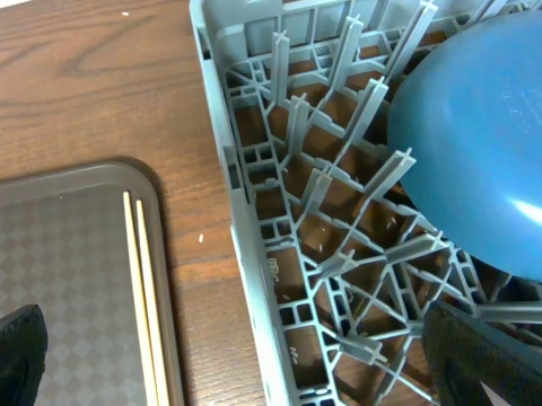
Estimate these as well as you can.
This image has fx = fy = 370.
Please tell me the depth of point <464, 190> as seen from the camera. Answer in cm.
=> approximately 22.9cm
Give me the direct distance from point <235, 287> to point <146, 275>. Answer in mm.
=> approximately 74mm
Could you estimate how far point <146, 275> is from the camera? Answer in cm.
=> approximately 29.3cm
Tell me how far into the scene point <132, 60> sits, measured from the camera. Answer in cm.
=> approximately 35.8cm
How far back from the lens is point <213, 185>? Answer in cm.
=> approximately 32.3cm
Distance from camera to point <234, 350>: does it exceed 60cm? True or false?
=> false
